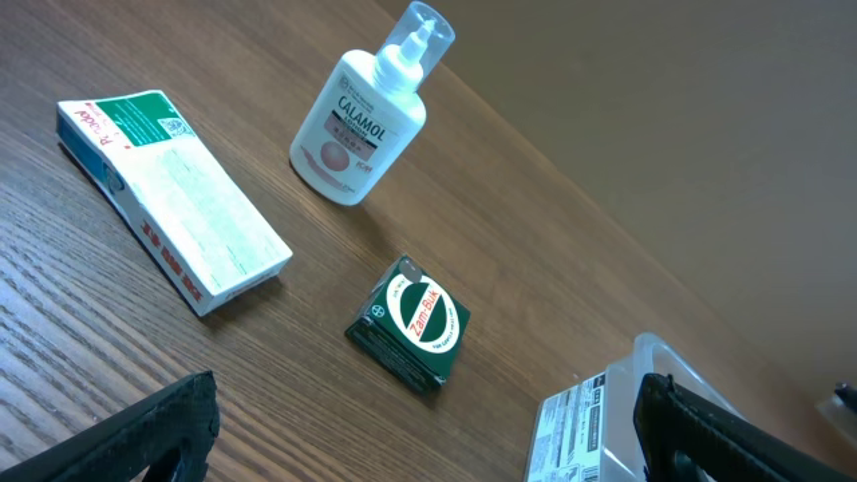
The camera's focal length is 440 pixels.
Along where the gripper points, the separation between its tips and the bottle is 19.5 centimeters.
For alignment with the Hansaplast box near (x=409, y=327), the direction of travel is left.
The Hansaplast box near (x=409, y=327) lies ahead of the gripper tips, along the gripper axis, by 13.4 centimeters.
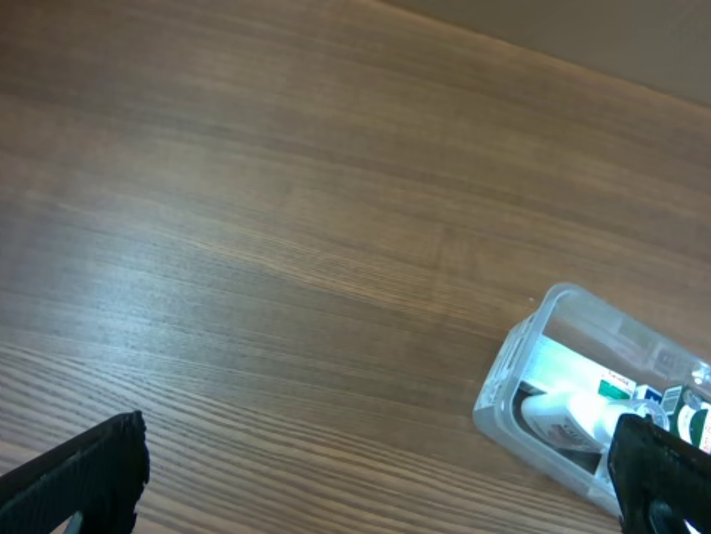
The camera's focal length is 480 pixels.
Along where the gripper points, the separation between its tips and the bottle is 19.9 centimeters.
For alignment with the bottle, the direction of travel is right.
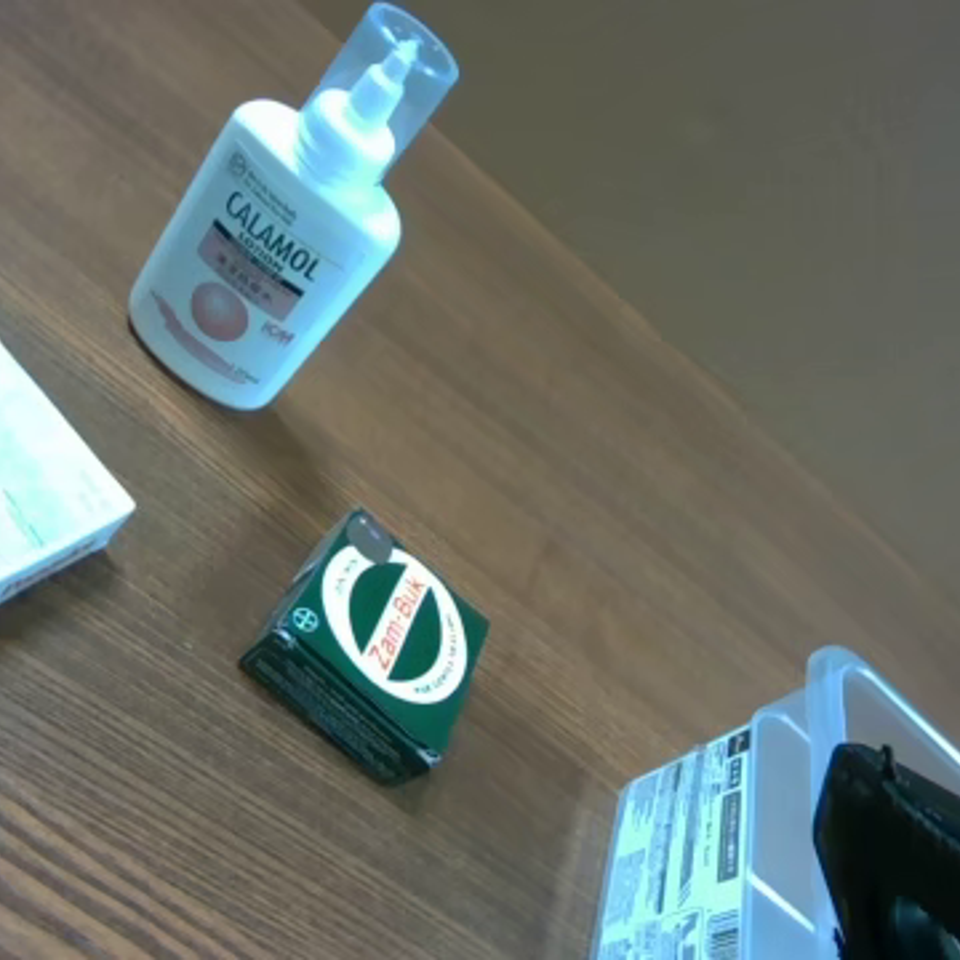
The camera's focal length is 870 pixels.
Along where the gripper points, the separation between its tips and the bottle is 19.5 centimeters.
For alignment with the bottle, the direction of travel is left.
